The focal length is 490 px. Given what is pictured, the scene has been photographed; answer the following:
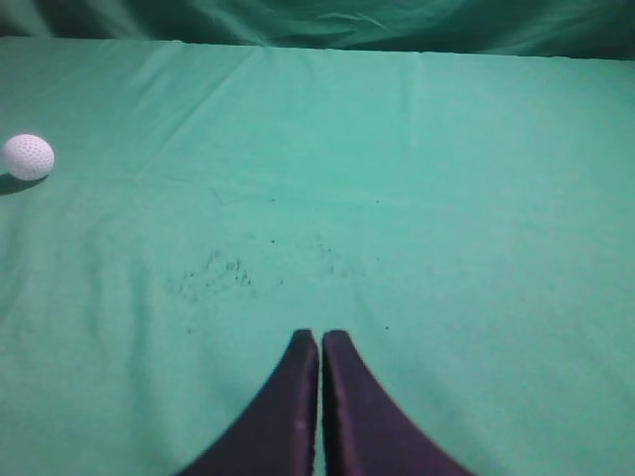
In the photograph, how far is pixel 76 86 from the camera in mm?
622

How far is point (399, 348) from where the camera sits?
0.925 feet

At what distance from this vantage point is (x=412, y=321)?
0.975 feet

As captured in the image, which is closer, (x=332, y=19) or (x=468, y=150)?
(x=468, y=150)

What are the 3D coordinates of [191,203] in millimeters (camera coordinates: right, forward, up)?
(-106, 405, 14)

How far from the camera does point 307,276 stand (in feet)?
1.090

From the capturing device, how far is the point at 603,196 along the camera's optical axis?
0.383 metres

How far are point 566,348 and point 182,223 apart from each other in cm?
27.9

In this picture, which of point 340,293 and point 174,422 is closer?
point 174,422

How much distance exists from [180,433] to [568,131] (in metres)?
0.421

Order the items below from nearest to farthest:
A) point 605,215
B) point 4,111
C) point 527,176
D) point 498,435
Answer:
point 498,435, point 605,215, point 527,176, point 4,111

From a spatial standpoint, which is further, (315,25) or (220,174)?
(315,25)

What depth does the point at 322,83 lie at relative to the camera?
585 millimetres

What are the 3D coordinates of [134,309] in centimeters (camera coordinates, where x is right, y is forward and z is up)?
(-11.9, 31.6, -5.8)

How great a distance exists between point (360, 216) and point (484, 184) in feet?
0.363

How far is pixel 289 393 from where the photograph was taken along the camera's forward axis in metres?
0.085

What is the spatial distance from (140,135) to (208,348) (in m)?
0.297

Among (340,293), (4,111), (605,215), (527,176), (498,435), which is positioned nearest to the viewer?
(498,435)

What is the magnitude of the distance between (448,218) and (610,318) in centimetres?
12.5

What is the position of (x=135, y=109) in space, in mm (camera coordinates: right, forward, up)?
(-210, 557, 126)

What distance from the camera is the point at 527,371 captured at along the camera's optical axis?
0.875ft

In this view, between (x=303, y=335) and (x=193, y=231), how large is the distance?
282 mm

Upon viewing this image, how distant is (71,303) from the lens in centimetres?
32.2
